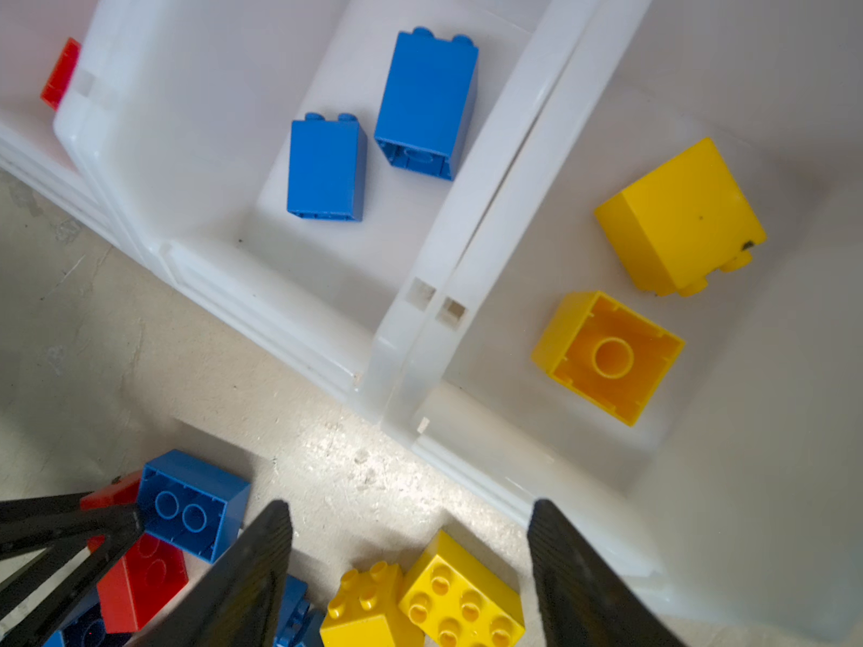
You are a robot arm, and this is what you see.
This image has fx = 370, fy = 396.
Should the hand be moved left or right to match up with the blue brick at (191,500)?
left
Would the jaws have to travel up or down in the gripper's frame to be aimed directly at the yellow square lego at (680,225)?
up
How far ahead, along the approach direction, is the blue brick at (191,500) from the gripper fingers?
64 millimeters
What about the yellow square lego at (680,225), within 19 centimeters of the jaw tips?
yes
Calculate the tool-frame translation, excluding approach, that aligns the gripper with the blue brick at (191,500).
107 millimeters to the left, 70 millimeters down
